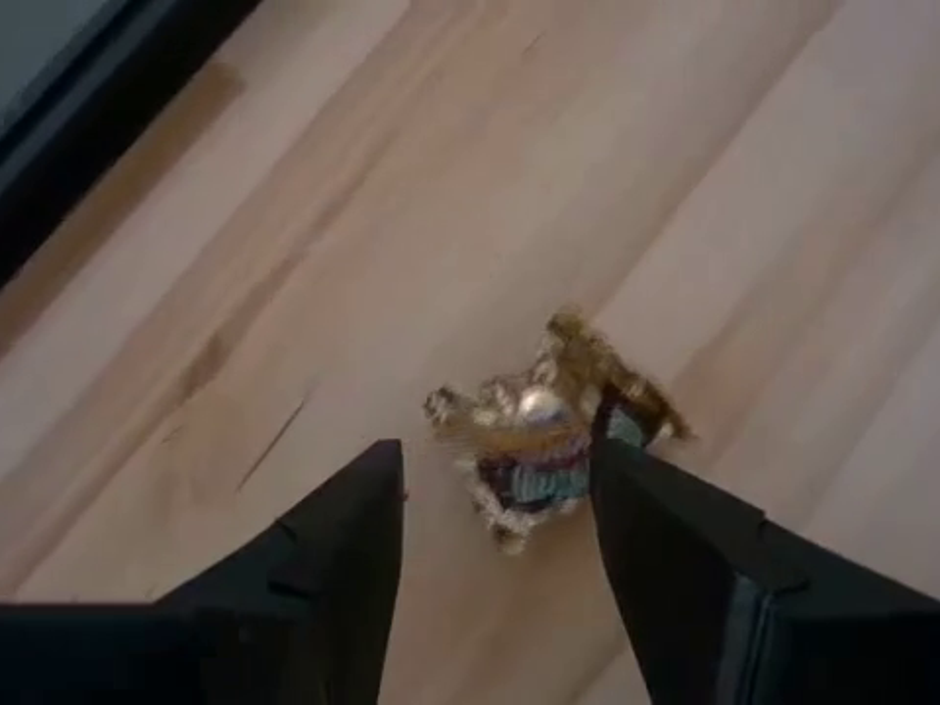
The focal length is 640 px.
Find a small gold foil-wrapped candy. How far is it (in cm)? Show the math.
Pixel: (519, 427)
Edge pixels: (465, 479), (628, 367)
Span in pixels = √((628 - 465)² + (479 - 367)²) = 198 px
True span ≈ 4.2 cm
Distance from the camera = focal length · true span / span in pixels = 640 · 4.2 / 198 = 13.6 cm
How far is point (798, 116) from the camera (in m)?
0.147
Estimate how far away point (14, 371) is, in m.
0.168
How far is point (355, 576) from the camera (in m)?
0.071
